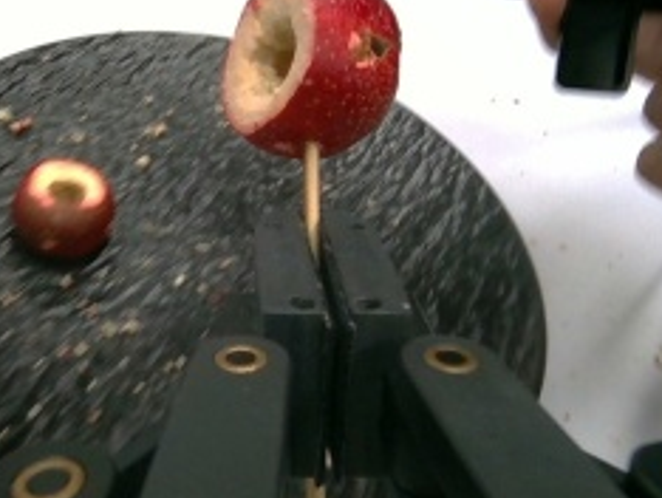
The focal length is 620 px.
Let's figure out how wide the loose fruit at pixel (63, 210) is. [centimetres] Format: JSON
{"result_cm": 2.9}
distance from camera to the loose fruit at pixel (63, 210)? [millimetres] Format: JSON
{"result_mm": 174}
